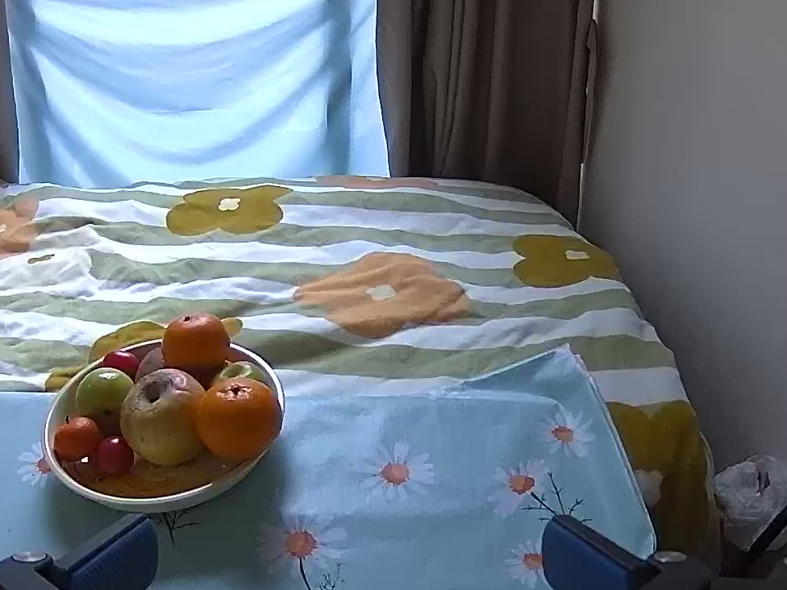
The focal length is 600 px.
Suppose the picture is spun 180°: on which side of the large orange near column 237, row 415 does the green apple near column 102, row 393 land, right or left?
right

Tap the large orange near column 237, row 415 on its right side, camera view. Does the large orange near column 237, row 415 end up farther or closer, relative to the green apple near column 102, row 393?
closer

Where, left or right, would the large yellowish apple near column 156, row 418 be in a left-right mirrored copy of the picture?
right

